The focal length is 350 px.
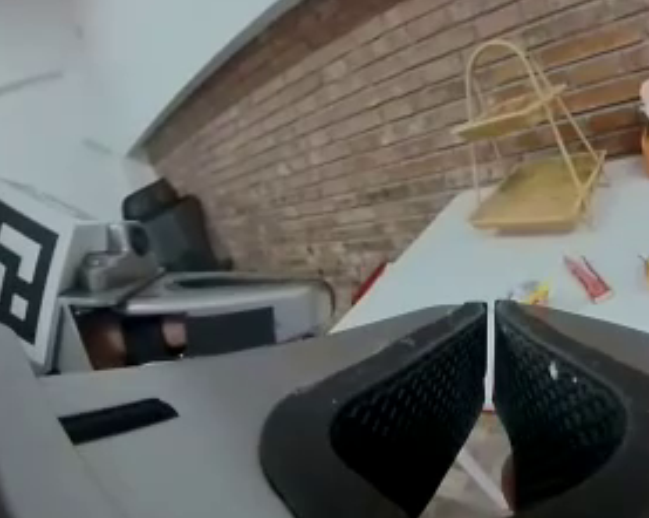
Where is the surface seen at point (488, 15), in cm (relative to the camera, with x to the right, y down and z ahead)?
(32.2, -52.5, 59.5)

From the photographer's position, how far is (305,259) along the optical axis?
1711 millimetres

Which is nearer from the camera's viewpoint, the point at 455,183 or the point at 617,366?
the point at 617,366

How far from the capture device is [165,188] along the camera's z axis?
2.25 m

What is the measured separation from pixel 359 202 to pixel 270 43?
0.63 meters

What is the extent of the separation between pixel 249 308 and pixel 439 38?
798 mm

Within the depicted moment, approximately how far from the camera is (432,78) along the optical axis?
789 mm

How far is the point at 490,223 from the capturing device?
22.41 inches

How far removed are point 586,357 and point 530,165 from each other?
2.468 ft

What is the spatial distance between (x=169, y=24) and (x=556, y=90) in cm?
146.2

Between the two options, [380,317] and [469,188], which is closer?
[380,317]

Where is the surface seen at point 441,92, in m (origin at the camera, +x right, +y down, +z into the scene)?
(0.270, -0.407, 0.792)

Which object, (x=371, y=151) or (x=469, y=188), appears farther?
(x=371, y=151)

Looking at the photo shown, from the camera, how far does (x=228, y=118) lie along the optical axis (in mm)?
1582

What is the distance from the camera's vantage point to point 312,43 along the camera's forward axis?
39.85 inches

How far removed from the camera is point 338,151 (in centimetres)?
118.0

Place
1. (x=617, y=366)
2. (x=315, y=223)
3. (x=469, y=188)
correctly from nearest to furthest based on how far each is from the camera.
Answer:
(x=617, y=366) < (x=469, y=188) < (x=315, y=223)

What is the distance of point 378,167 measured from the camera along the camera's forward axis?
42.98 inches

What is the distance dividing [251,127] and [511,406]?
1534 mm

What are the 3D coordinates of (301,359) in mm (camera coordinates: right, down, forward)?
(-6, 24, 94)

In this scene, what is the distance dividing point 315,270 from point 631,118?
1408 millimetres

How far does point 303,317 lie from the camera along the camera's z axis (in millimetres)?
207

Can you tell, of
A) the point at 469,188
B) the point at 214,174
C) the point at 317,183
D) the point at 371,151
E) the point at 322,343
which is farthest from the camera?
the point at 214,174
